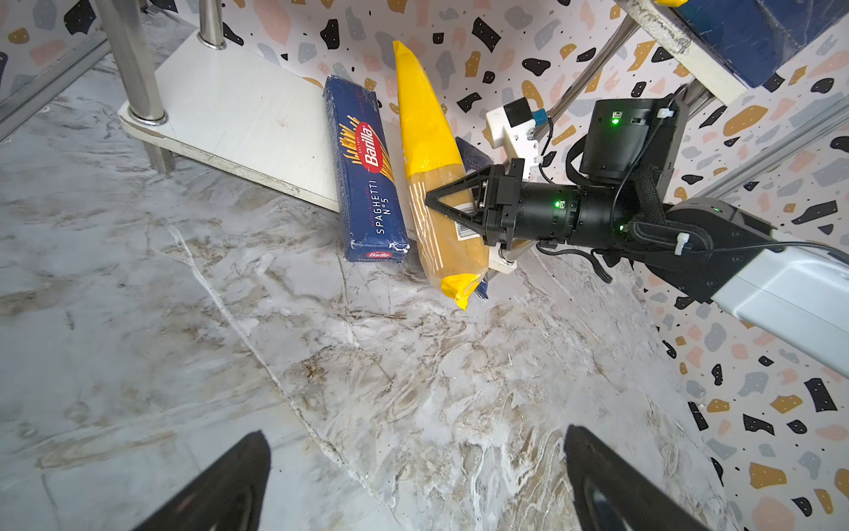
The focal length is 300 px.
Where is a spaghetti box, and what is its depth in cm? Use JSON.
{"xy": [369, 209], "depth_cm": 32.6}
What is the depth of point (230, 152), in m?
0.323
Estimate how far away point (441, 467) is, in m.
0.339
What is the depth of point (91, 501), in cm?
21.4
